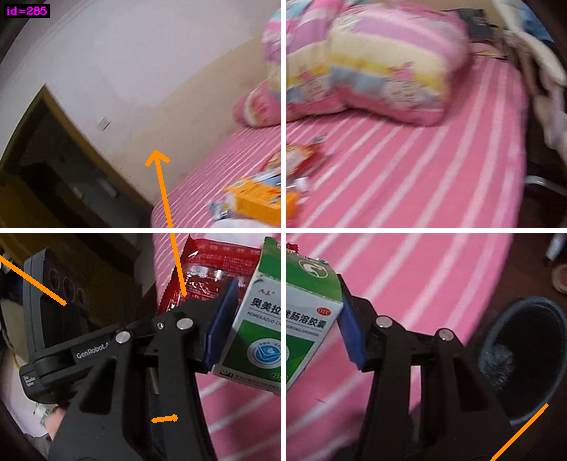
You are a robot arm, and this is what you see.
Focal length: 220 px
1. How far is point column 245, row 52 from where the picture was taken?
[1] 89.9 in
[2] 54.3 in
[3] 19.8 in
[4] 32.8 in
2
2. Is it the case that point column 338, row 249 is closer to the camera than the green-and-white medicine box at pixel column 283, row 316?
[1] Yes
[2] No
2
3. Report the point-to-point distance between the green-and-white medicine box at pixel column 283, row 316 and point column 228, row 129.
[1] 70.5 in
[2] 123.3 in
1
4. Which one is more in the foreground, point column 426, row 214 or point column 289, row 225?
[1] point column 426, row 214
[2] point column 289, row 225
1
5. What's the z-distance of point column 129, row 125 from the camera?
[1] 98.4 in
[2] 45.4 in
2
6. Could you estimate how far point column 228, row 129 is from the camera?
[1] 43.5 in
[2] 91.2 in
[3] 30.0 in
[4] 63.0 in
4
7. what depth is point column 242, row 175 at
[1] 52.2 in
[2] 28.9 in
2
